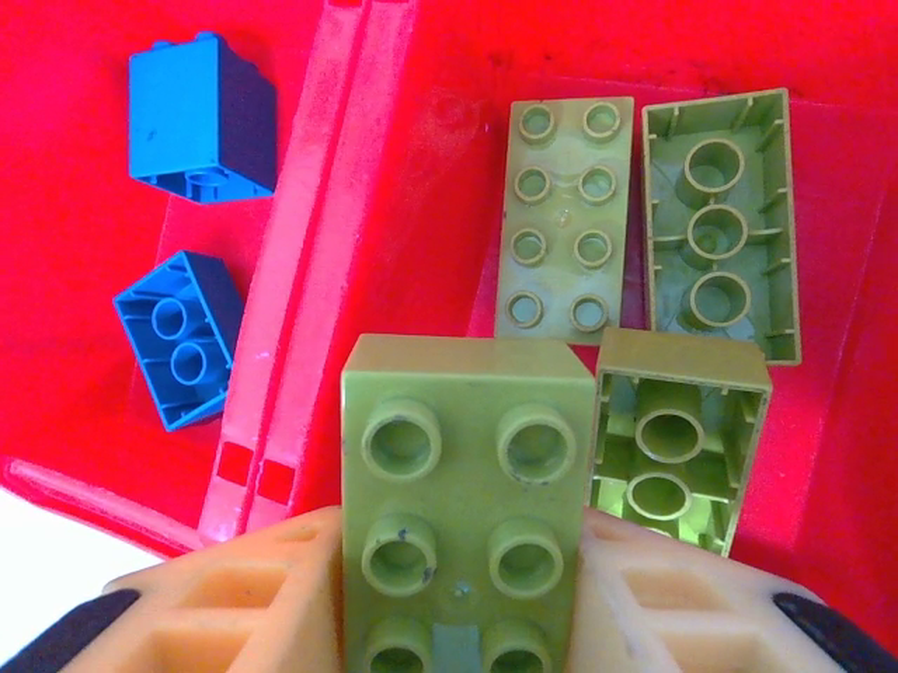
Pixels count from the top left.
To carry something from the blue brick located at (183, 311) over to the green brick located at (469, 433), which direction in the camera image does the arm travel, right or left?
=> Right
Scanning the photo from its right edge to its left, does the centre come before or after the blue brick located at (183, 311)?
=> Before
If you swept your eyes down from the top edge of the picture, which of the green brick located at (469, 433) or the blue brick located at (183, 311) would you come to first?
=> The blue brick
